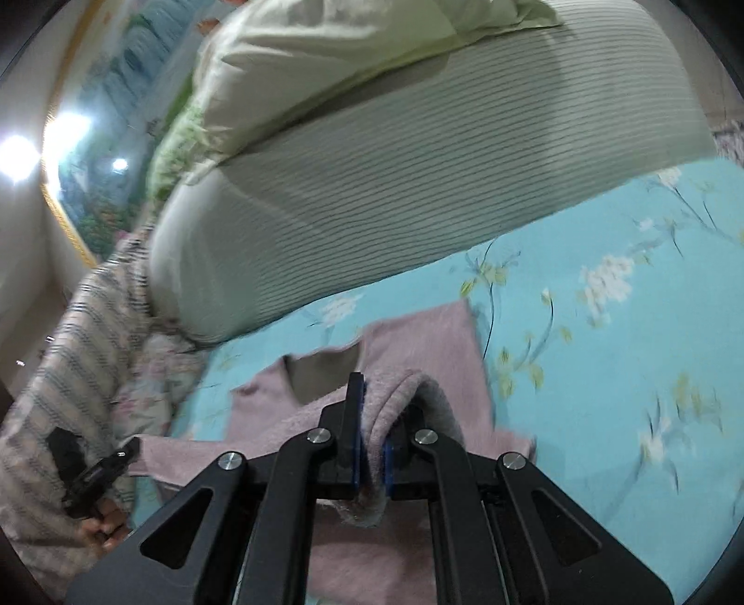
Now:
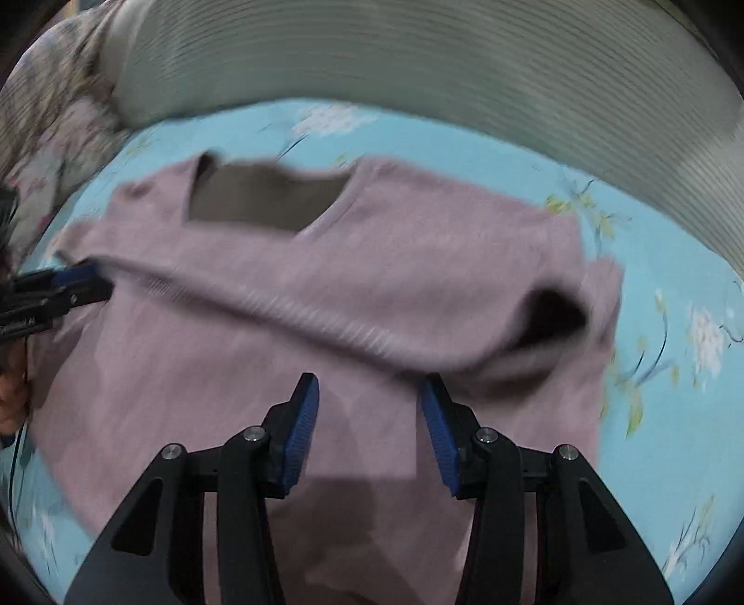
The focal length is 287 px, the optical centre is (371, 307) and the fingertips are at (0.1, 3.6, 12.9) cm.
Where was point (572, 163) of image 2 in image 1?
[476, 242]
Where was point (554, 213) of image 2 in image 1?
[463, 297]
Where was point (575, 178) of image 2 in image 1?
[477, 255]
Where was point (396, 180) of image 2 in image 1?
[383, 333]
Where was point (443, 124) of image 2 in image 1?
[398, 274]
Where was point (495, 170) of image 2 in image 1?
[430, 290]
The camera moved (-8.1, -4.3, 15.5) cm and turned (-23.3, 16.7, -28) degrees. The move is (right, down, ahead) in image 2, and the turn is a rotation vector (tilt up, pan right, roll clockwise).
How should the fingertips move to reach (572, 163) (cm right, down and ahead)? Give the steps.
Same point in image 1: (476, 242)
Lens distortion: too large to triangulate
Depth by eye ≈ 19.6 cm
Right of the camera ≈ 19.2 cm
Down from the camera ≈ -13.7 cm
From the fingertips = (right, down, depth) − fingertips = (19.2, -13.7, 19.6) − (0.1, 3.6, 12.9) = (19.1, -17.3, 6.7) cm
Between the fingers? no
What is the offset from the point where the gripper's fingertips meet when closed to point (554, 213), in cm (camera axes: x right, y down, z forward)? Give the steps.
Same point in image 1: (463, 297)
Lens distortion: too large to triangulate
Depth by eye ≈ 15.1 cm
Right of the camera ≈ 12.0 cm
Down from the camera ≈ -6.1 cm
From the fingertips = (right, down, depth) − fingertips = (12.0, -6.1, 15.1) − (0.1, 3.6, 12.9) = (11.9, -9.7, 2.2) cm
Between the fingers? no
